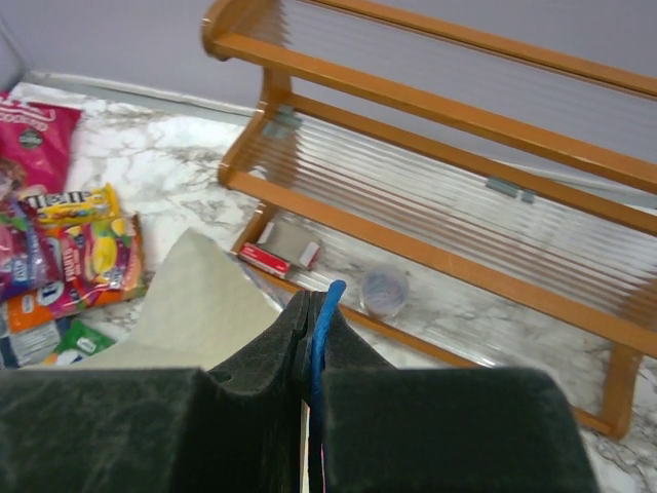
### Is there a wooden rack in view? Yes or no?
yes

